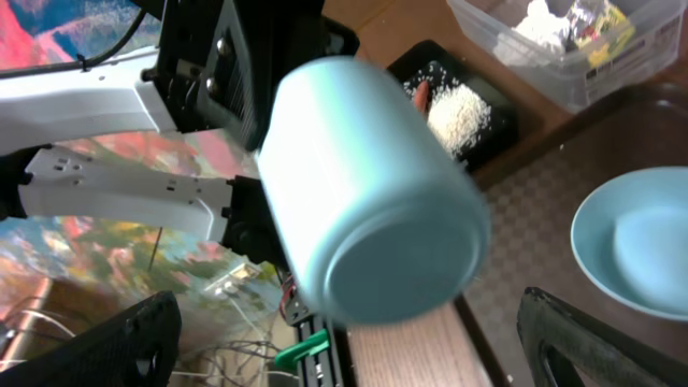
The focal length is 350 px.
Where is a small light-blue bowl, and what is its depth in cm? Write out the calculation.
Location: (629, 227)
Opposite edges: (629, 173), (629, 305)
Apparent size = 305 - 173 = 132 px
Actual size ≈ 10.8 cm
Depth = focal length · actual size / apparent size = 350 · 10.8 / 132 = 28.6 cm
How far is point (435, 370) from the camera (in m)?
0.345
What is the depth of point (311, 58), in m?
0.163
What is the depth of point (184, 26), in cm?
18.5
